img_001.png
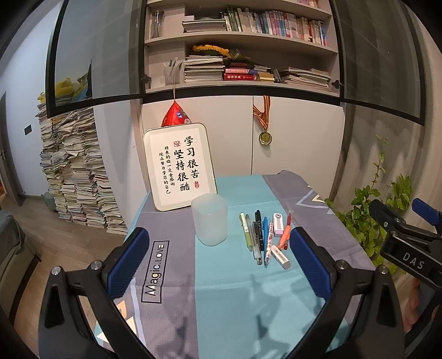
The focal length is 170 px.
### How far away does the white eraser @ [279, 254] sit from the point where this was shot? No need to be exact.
32 cm

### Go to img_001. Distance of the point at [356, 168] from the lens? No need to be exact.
76 cm

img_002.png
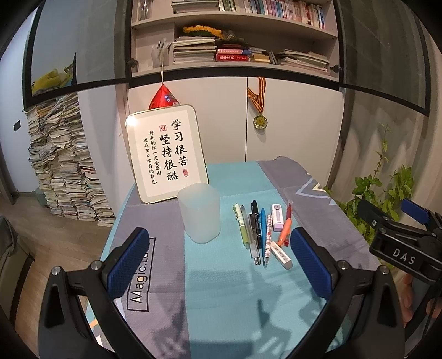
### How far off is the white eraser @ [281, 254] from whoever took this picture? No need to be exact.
28 cm

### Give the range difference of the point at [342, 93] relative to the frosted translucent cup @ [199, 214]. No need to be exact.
36 cm

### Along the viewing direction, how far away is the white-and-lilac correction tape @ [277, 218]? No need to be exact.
35 cm

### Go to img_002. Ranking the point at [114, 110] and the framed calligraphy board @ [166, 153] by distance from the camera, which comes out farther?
The point at [114, 110]

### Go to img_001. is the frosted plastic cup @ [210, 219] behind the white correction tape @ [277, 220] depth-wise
Nope

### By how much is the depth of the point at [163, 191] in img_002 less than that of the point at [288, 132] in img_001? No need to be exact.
33 cm

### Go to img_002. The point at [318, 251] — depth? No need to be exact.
8 cm

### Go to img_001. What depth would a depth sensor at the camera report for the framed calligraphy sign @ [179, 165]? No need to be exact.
48 cm

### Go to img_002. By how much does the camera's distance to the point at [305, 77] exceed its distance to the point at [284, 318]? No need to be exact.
44 cm

